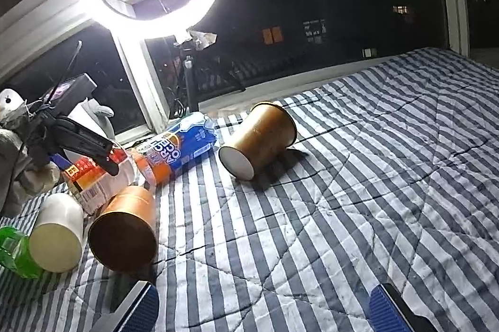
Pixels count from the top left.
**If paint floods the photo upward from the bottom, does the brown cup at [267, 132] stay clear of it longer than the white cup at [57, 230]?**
yes

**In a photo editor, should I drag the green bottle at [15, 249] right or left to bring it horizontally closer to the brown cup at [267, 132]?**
right

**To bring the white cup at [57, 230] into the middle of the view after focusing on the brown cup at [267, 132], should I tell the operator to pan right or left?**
left

